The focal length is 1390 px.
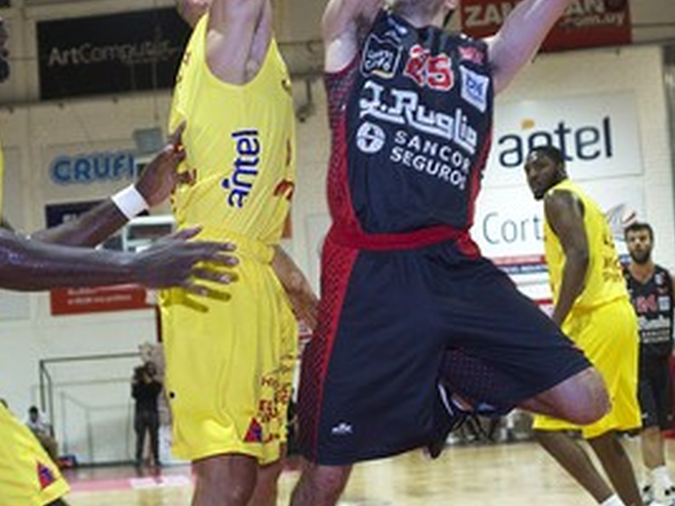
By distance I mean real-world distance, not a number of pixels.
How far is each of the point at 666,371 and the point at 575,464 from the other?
106 inches

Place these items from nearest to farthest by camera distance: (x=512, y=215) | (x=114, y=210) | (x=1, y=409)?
(x=1, y=409) → (x=114, y=210) → (x=512, y=215)

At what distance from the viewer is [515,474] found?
15337 mm

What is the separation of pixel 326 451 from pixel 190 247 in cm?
109

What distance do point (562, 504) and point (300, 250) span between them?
1684 centimetres

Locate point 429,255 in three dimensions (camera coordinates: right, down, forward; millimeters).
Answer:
(249, 8, 3790)

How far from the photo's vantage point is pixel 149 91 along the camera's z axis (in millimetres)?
27927

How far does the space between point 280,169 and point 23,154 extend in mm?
25022

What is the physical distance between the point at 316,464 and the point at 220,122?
3.14ft

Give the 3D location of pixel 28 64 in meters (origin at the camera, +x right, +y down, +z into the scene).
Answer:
(-6.30, -3.85, 28.35)

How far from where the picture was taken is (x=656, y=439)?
904cm

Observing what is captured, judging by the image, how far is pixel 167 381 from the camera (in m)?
3.64

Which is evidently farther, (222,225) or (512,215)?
(512,215)

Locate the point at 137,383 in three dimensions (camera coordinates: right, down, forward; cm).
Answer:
(-345, 226, 2368)

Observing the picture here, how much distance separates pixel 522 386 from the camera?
12.5 ft

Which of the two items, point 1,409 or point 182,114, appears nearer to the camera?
point 1,409

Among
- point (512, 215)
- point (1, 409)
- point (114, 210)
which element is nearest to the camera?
point (1, 409)

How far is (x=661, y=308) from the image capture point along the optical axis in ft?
30.9

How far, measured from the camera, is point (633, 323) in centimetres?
752

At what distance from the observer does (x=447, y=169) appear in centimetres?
383

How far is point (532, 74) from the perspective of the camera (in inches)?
1097

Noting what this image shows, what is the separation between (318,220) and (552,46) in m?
5.61

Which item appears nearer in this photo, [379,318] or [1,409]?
[1,409]
